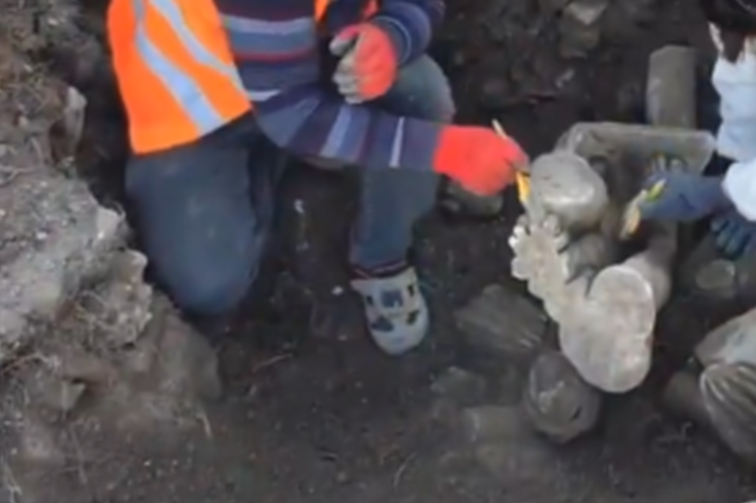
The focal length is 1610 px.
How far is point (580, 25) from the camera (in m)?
3.76
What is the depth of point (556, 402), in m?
3.17
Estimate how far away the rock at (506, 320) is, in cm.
344.9
